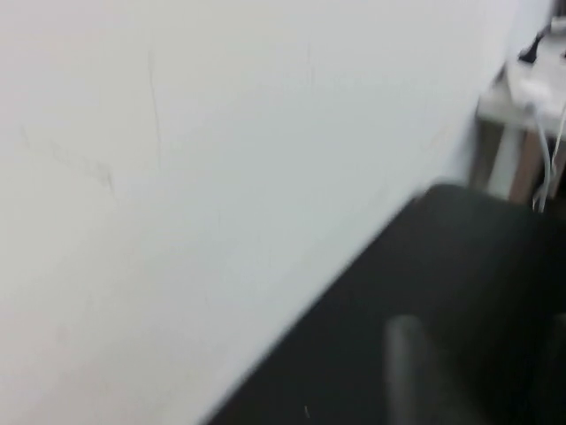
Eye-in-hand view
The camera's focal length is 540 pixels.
Q1. What depth does the camera see point (172, 40) at? [centimeters] Round it. Spell it out.
A1. twenty-eight centimetres

Q2. Distance from camera to point (529, 66) minus distance to point (113, 69): what is it? [centimeters] Round it. Spell it out.
A2. forty-seven centimetres

Q3. Determine whether point (168, 35) or point (3, 150) is closer to the camera.
A3. point (3, 150)

Q4. Estimate the true distance between point (168, 35) and point (532, 112). [centimeters] Round it. Spell it out.
A4. fifty-four centimetres

Q5. What's the z-distance of point (532, 112) from the camera? [centimeters] Round it. Spell it out.
A5. sixty-eight centimetres

Q6. In the actual world, point (11, 35) is how far from point (172, 40)? [centimeters] Round it. Spell it out.
A6. eight centimetres

